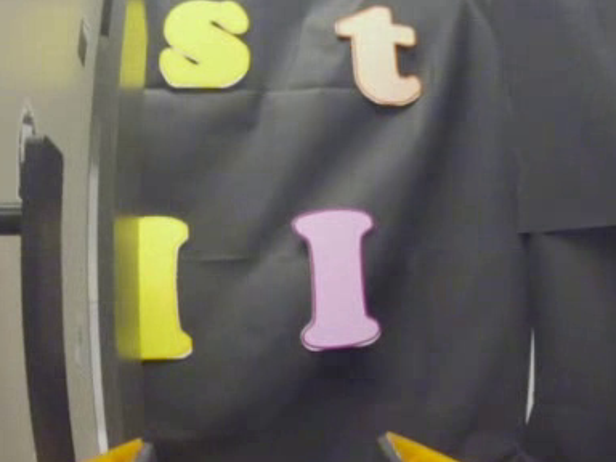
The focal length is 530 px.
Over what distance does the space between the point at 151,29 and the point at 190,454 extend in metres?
0.99

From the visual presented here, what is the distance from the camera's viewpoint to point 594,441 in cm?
78.4

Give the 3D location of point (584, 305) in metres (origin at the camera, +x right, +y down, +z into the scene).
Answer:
(0.518, 0.150, 0.852)

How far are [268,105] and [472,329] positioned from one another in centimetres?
65.6

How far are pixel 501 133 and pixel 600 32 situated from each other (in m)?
0.34

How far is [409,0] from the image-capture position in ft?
3.52

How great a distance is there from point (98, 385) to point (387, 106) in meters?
0.84

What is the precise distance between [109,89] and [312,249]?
601mm

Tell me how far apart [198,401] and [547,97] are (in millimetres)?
960

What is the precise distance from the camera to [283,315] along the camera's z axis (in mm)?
951

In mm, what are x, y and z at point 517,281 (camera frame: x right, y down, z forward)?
(435, 114, 1000)

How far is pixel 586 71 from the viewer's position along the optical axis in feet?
2.72

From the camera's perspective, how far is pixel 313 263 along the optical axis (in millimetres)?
959

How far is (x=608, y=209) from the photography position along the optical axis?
0.80 meters

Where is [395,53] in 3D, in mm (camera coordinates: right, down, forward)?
(195, -431, 1041)

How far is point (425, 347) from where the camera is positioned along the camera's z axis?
978mm

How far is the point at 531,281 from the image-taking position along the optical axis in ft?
3.23

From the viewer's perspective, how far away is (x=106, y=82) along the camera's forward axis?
16.56 inches
